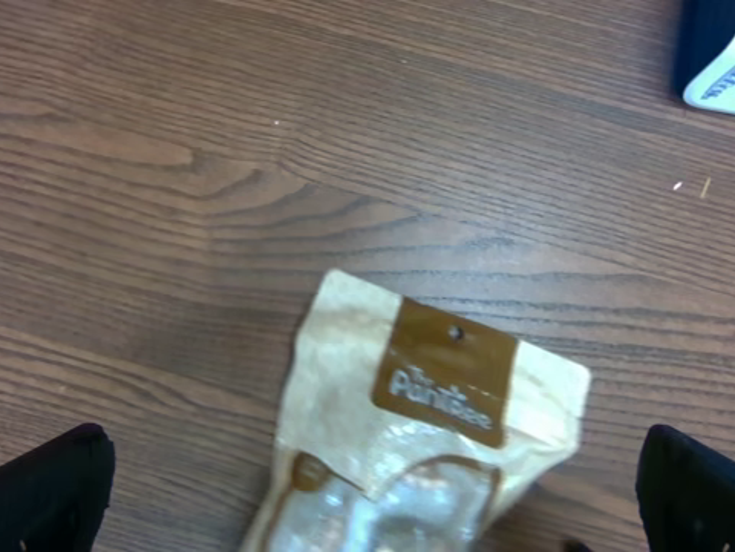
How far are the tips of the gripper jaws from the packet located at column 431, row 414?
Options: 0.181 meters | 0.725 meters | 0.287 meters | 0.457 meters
0.181 meters
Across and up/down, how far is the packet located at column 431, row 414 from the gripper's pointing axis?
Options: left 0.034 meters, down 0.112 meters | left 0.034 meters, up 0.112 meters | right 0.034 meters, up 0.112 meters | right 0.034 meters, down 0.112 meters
right 0.034 meters, down 0.112 meters
